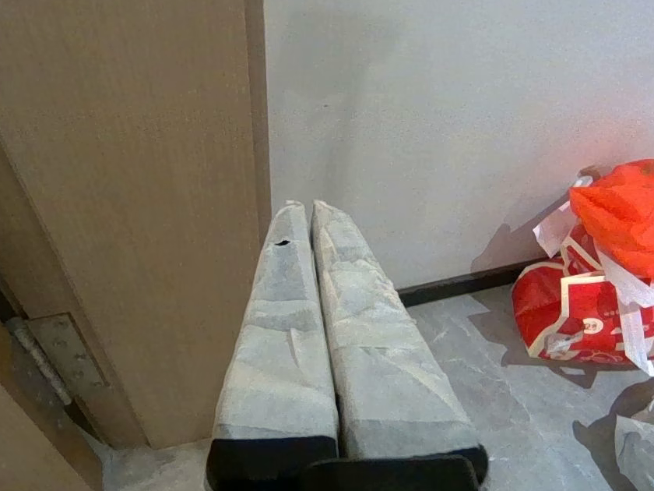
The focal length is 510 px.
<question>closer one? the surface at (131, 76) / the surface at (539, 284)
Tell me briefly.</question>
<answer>The surface at (131, 76).</answer>
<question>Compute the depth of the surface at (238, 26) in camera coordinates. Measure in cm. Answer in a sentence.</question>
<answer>I'd say 32.0 centimetres.</answer>
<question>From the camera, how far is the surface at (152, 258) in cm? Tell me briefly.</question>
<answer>44.0 centimetres.</answer>
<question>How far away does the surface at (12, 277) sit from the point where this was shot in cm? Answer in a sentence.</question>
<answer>It's roughly 42.3 centimetres from the lens.</answer>
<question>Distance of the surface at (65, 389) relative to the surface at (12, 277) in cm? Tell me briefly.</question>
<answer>About 19.7 centimetres, straight-line.</answer>
